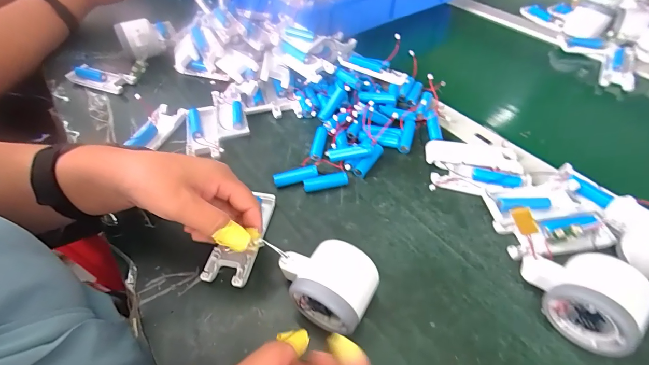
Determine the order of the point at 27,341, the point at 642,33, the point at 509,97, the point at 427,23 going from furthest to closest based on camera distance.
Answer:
the point at 509,97
the point at 427,23
the point at 642,33
the point at 27,341

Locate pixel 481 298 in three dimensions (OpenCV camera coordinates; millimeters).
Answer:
(140, 104, 298)

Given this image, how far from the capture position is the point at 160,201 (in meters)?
0.257

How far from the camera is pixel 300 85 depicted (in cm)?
48.6

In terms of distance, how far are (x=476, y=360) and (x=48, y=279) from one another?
1.101 ft

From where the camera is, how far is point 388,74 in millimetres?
488

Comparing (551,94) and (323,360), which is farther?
(551,94)

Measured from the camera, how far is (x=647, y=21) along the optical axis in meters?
0.551

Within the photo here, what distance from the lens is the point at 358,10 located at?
592 mm

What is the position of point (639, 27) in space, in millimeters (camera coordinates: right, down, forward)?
(530, -260, 559)

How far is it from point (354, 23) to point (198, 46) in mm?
282

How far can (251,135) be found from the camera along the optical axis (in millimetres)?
447

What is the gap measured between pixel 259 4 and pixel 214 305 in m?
0.511

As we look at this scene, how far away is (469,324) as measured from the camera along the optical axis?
0.283 metres

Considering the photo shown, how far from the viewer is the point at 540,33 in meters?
0.608

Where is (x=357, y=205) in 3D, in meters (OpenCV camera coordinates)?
(0.037, 0.025, 0.366)

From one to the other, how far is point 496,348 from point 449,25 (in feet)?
2.282

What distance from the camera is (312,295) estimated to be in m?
0.246

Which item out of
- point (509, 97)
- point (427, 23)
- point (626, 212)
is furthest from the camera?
point (509, 97)

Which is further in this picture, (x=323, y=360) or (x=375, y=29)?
(x=375, y=29)

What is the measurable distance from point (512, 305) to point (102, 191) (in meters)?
0.370

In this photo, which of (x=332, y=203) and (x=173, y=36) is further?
(x=173, y=36)

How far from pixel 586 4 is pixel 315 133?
54.8 centimetres
